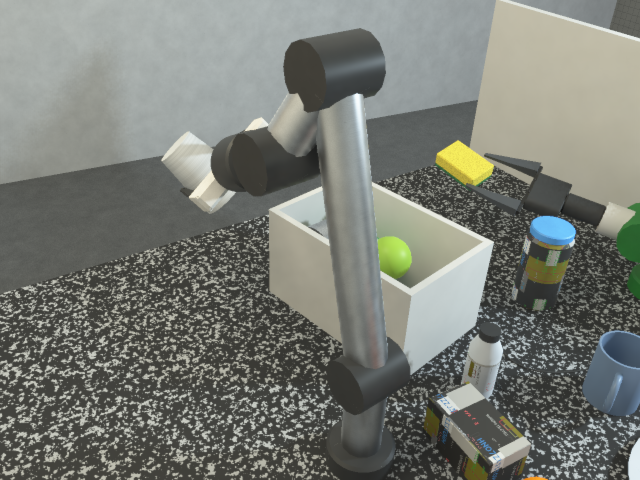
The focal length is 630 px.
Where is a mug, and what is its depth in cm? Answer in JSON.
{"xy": [614, 375], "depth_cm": 88.2}
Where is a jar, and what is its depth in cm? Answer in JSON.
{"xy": [543, 263], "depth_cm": 104.8}
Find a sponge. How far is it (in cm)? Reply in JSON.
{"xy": [464, 164], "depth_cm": 119.4}
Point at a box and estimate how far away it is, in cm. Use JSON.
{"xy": [474, 435], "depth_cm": 79.1}
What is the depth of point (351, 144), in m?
0.62
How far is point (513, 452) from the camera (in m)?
0.77
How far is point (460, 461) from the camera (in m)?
0.81
